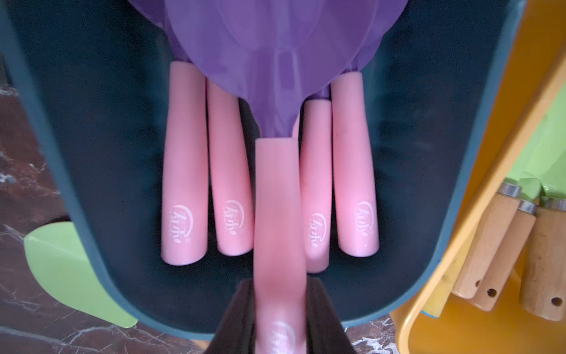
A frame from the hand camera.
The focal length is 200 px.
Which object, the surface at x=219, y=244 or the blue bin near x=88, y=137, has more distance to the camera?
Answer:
The surface at x=219, y=244
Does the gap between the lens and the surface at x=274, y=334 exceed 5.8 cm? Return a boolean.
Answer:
True
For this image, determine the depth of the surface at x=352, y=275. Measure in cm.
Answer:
12.7 cm
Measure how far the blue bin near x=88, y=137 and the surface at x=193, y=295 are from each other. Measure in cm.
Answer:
8.9 cm
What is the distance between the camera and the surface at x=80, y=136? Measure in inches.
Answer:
3.0 in
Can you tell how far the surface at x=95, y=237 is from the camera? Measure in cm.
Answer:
8.2 cm
